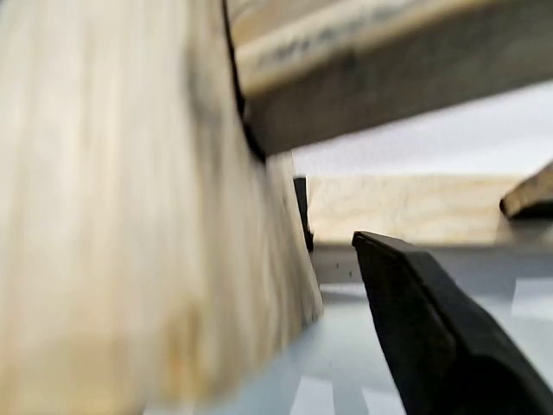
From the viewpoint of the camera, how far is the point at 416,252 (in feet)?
0.228

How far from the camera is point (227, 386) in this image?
2.58 inches

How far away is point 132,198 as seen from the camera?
51mm

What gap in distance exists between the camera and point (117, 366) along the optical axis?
0.046 meters

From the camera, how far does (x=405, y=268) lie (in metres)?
0.065

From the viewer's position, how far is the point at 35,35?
1.76 inches

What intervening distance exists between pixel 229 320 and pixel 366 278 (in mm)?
48

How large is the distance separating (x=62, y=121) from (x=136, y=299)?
34 millimetres

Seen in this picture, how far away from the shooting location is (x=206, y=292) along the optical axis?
0.061 metres

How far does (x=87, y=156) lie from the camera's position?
48mm

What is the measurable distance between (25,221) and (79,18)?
39mm

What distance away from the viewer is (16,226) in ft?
0.134

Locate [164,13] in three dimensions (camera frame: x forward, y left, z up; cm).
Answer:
(6.0, 2.5, 4.8)

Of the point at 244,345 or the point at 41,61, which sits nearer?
the point at 41,61

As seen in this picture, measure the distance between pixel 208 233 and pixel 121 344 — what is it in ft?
0.091

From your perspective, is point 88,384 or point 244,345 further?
point 244,345

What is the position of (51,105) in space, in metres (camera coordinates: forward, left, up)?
(0.046, 0.039, 0.021)

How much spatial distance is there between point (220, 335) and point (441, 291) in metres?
0.052

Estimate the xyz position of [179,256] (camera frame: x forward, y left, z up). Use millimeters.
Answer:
(56, 20, -7)
